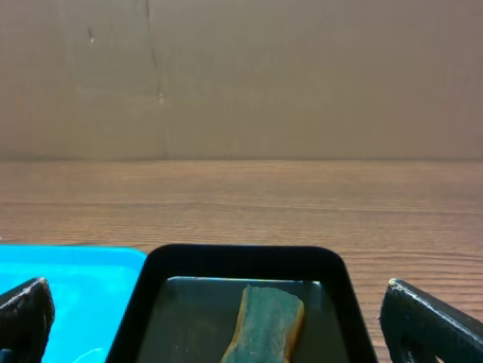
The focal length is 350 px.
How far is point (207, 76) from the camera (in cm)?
58.6
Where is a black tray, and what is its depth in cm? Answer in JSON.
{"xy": [177, 327], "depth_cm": 30.5}
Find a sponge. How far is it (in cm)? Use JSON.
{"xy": [271, 309], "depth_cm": 28.5}
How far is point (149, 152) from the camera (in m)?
0.664
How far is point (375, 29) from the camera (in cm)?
52.4
